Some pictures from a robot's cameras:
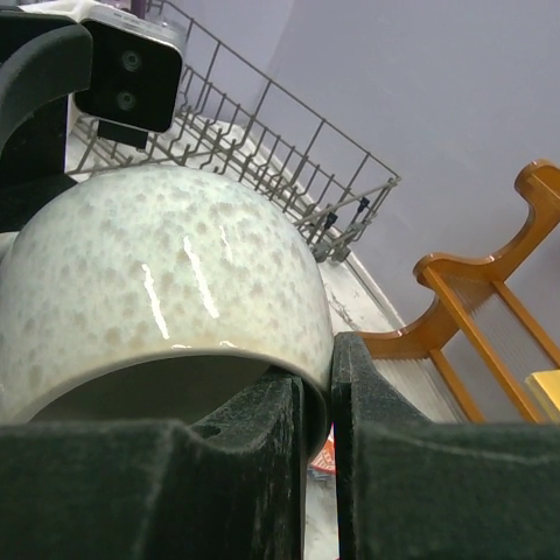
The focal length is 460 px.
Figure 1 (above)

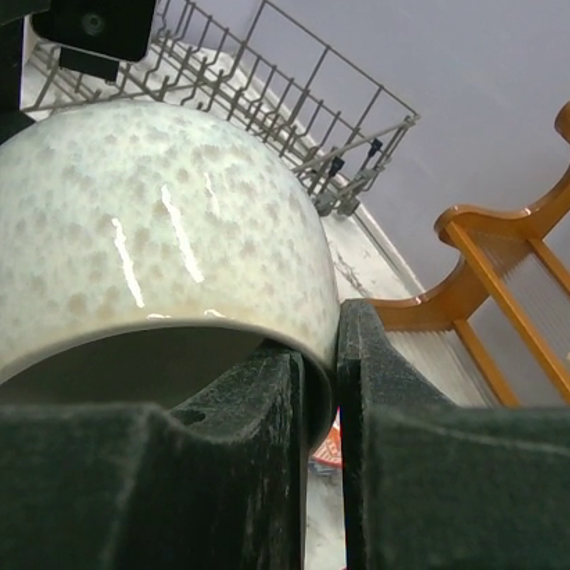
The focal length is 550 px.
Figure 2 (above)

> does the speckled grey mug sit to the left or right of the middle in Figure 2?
left
